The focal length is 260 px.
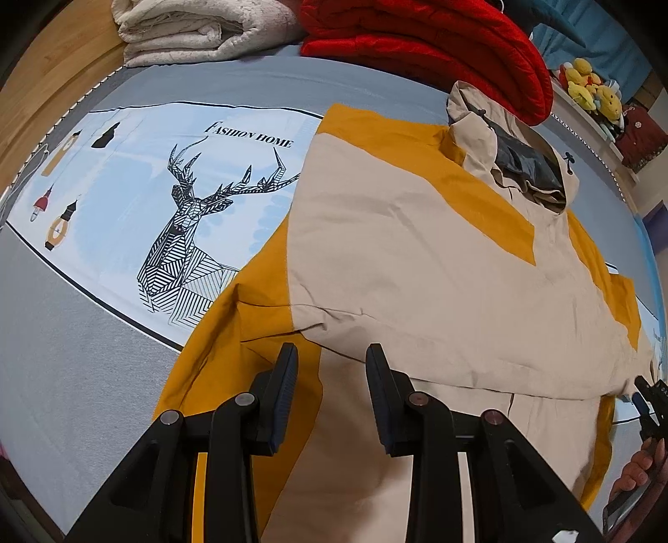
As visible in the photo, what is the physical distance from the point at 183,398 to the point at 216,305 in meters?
0.077

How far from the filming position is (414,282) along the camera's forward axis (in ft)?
0.668

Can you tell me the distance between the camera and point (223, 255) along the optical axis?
0.690 feet

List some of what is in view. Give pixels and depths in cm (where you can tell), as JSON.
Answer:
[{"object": "wooden floor strip", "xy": [42, 79]}, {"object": "red quilt", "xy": [439, 45]}, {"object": "bed sheet", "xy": [125, 200], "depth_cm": 21.7}, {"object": "folded white blanket", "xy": [200, 29]}]

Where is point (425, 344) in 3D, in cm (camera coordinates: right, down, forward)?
(7.4, 4.9, 19.1)

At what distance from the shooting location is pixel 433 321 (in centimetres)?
19.9

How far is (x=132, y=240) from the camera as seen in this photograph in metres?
0.202

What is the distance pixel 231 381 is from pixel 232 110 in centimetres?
35.1

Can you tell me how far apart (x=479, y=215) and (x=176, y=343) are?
1.037 feet

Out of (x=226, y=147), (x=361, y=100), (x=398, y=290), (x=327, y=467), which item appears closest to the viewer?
(x=327, y=467)

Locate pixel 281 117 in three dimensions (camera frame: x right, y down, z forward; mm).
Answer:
(-68, -223, 288)

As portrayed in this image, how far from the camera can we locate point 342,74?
0.355 meters

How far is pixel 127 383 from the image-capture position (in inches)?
6.15

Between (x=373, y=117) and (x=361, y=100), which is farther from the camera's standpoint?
(x=361, y=100)

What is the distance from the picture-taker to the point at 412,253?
20.9 cm

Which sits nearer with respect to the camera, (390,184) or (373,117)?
(390,184)

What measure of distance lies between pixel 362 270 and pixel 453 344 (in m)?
0.100

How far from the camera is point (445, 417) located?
6.7cm
